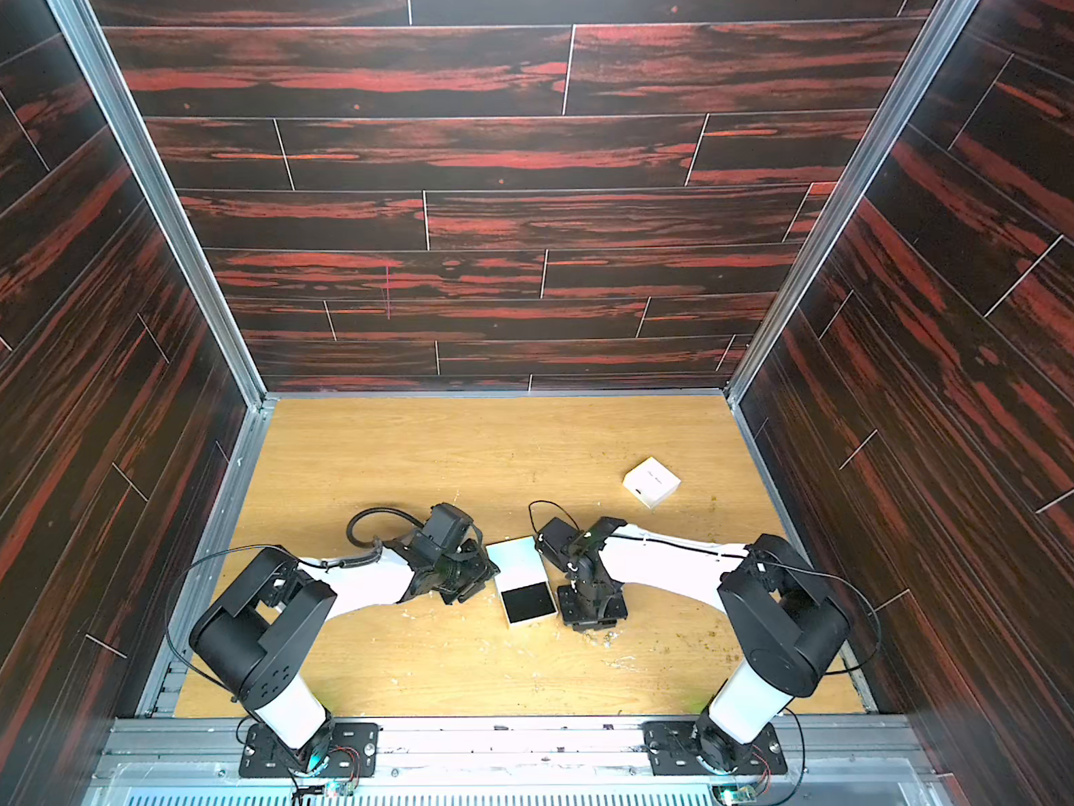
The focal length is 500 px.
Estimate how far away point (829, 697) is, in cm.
80.7
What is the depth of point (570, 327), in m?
1.09
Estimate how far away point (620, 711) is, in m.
0.79
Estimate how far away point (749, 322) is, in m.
1.09
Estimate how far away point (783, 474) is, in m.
1.08
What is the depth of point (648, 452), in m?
1.11
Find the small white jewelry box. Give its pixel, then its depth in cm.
(653, 482), 102.6 cm
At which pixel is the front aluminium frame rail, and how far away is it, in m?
(894, 748), 0.768 m
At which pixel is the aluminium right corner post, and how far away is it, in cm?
(817, 248), 93.1 cm
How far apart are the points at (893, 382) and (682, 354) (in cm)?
43.5
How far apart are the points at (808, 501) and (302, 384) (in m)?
1.15
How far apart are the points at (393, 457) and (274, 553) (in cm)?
61.7
